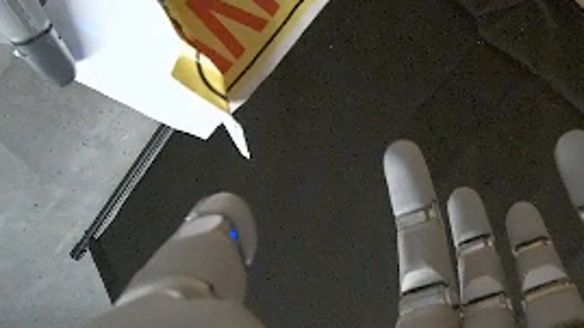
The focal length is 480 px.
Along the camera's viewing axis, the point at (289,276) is 73.8 centimetres out.
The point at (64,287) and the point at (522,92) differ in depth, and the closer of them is the point at (522,92).
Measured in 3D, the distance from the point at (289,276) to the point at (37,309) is 82.2 centimetres.
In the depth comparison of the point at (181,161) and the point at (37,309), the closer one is the point at (181,161).
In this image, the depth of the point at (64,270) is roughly 125.6 centimetres.
